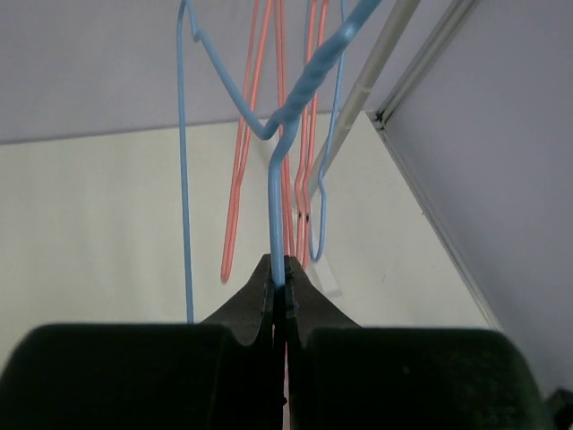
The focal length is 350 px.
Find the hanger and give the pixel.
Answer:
(276, 205)

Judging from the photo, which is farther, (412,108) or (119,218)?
(412,108)

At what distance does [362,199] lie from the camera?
2.411 ft

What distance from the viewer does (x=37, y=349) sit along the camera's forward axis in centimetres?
3.2

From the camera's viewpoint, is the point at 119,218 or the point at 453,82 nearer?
the point at 119,218

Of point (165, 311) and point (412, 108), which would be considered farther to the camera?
point (412, 108)

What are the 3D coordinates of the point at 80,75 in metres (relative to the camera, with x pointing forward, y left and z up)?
(0.517, 0.311, 0.214)

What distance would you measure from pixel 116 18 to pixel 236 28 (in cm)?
17.2

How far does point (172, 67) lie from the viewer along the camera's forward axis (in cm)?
56.4

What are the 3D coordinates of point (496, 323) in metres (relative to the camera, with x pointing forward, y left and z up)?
(0.706, -0.426, -0.216)

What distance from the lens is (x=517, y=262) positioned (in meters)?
0.679

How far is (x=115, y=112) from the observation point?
604mm

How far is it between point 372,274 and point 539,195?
33.0 centimetres

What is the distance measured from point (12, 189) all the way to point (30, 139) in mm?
100

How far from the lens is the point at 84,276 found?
20.14 inches

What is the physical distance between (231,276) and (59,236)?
26.9 centimetres

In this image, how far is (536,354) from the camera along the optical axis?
681 mm

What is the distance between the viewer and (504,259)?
2.304ft
